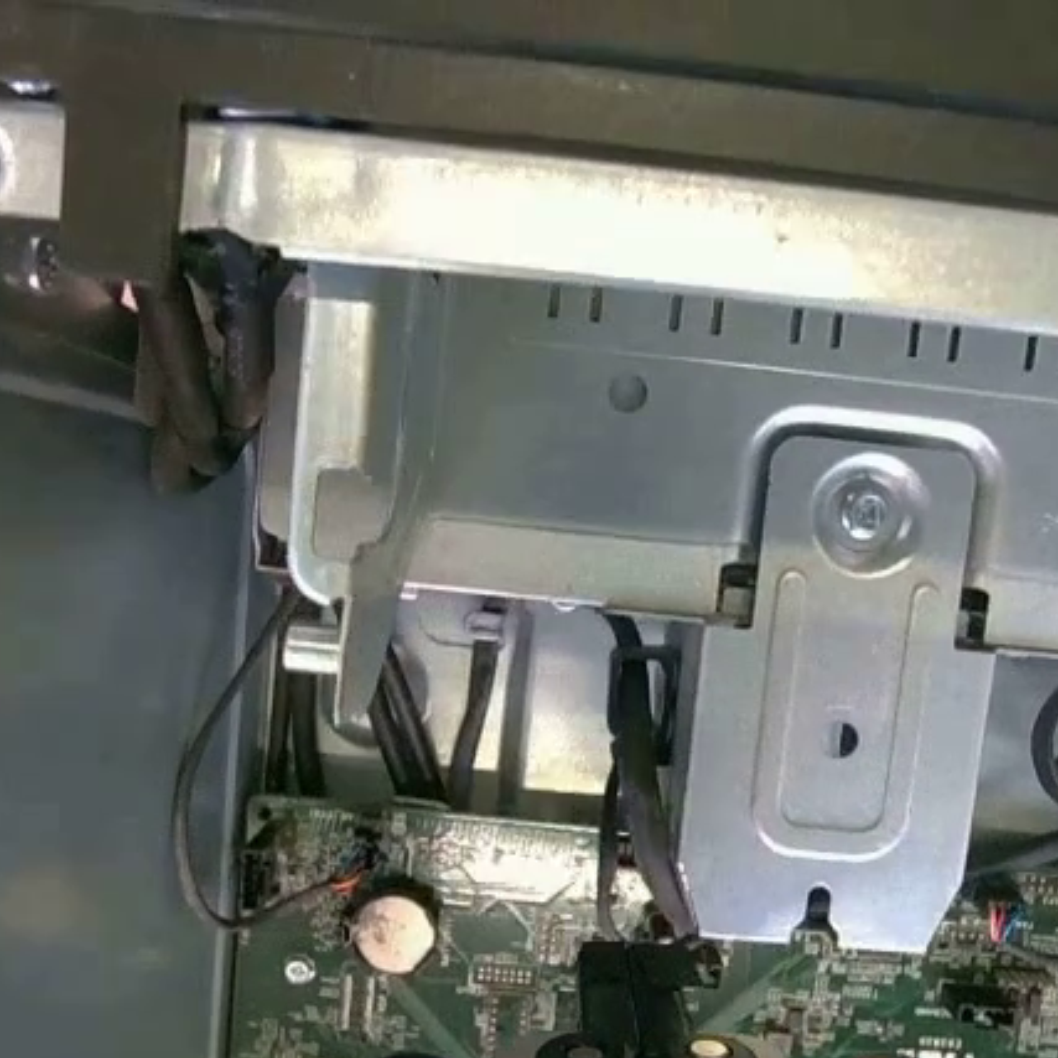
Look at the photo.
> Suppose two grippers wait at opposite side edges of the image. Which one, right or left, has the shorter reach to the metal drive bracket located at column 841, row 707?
right
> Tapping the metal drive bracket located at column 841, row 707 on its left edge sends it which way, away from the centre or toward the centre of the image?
away from the centre
